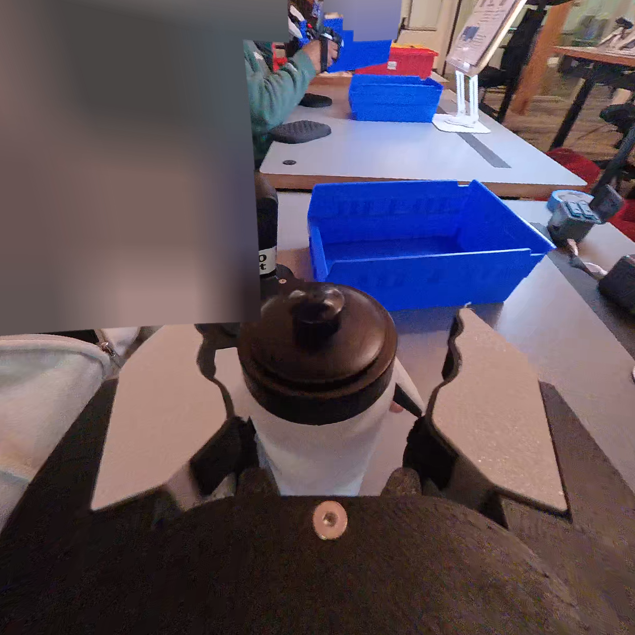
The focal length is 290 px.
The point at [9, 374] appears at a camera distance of 0.194 metres.
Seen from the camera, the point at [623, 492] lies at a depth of 0.057 metres.
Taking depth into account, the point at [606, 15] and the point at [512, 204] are 5.894 metres apart.
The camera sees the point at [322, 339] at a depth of 0.112 metres.
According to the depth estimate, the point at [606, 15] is 3.702 metres from the camera.
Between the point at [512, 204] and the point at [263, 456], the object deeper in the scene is the point at [512, 204].
